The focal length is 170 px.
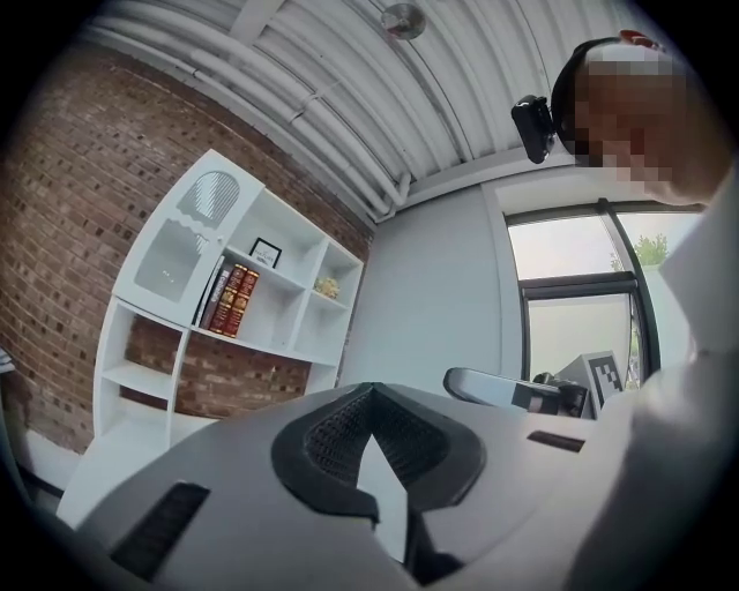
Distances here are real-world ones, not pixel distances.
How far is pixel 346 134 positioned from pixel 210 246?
1.010 m

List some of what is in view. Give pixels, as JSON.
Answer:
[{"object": "ribbed ceiling", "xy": [346, 80]}, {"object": "window", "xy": [570, 299]}]

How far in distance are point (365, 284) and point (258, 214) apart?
3.208ft

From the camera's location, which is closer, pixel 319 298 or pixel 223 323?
pixel 223 323

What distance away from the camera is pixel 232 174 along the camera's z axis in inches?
20.57

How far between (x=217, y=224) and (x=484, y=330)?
1272mm

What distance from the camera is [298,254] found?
101.5 cm

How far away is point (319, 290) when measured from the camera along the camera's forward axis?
2.875ft

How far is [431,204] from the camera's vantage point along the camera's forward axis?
1.396 metres

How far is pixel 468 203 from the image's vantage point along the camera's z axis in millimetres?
1155

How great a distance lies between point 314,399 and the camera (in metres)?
0.084

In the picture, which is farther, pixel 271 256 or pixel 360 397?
pixel 271 256

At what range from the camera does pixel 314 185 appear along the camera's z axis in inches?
48.09

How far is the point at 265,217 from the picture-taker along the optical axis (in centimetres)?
81.1

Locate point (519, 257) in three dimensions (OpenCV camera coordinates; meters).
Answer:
(1.115, -0.285, 1.059)

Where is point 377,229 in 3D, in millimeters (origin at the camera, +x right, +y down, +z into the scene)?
(75, -701, 1759)

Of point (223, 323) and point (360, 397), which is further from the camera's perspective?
point (223, 323)

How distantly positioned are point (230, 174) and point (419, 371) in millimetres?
1330
